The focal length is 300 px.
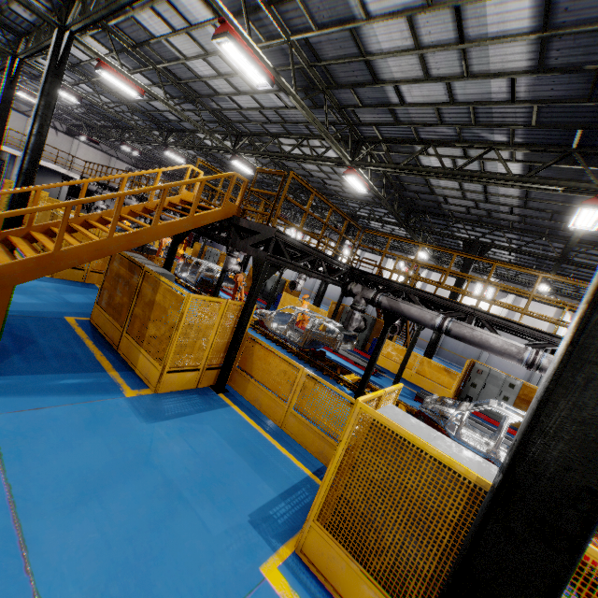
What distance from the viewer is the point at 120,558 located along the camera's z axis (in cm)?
318

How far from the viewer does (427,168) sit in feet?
33.2

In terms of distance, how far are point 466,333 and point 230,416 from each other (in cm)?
604

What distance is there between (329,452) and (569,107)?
945cm

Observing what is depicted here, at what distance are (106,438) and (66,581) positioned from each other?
6.74ft

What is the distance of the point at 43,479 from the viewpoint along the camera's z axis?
12.1 feet

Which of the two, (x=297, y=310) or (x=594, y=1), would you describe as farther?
(x=297, y=310)

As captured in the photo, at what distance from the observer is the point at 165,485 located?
13.9 feet

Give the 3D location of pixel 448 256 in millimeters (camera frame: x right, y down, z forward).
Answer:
(13440, -3810, 26797)

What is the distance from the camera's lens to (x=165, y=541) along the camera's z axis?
11.5 feet

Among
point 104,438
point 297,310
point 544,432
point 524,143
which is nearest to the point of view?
point 544,432

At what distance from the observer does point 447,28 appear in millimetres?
6145

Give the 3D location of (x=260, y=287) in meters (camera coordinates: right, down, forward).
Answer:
(-0.93, -0.28, 7.16)

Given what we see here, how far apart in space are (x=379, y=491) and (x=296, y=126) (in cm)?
1369

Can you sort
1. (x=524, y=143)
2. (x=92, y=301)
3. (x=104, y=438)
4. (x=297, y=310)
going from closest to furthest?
(x=104, y=438)
(x=524, y=143)
(x=92, y=301)
(x=297, y=310)

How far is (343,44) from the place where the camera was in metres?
7.57

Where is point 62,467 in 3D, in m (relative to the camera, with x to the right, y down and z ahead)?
(-3.11, 2.22, 3.93)

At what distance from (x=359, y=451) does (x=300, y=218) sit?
116 feet

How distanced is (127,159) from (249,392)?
43042mm

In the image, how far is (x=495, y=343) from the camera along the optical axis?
23.5 feet

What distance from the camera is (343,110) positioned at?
1046 cm

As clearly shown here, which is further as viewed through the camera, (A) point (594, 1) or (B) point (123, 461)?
(A) point (594, 1)
